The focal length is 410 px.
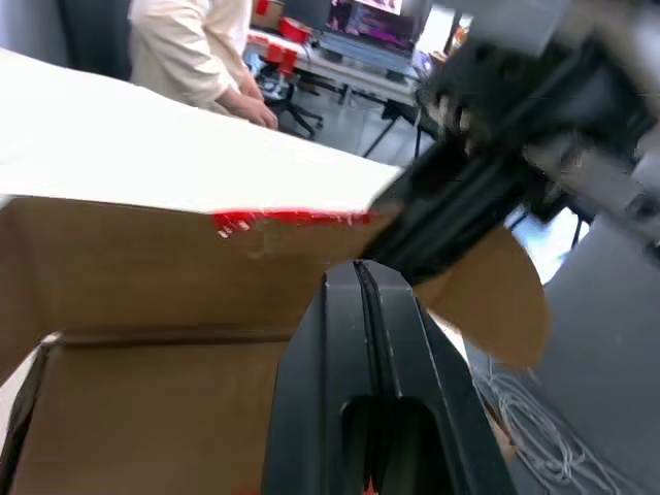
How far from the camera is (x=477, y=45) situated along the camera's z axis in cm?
11.3

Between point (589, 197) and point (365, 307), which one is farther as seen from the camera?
point (589, 197)

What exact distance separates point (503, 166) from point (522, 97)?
20 mm

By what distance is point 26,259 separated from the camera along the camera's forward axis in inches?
4.79

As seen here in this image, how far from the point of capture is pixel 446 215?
0.13 metres

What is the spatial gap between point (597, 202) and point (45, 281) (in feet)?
0.54

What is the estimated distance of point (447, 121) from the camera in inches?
5.00

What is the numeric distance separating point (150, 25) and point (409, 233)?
97.5 centimetres

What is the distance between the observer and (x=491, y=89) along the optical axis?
0.11 meters

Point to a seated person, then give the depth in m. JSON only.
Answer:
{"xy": [197, 51], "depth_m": 0.904}

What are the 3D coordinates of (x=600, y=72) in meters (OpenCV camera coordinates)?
(0.068, -0.044, 0.101)

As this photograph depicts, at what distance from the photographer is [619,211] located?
0.332ft

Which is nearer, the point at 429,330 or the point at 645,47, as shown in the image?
the point at 429,330

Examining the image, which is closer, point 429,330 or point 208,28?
point 429,330

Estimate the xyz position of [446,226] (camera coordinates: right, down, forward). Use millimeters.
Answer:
(37, -7, 128)

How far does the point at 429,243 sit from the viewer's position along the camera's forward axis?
0.447 ft

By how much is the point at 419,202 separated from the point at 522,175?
0.105 ft

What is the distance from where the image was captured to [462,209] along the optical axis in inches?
4.96
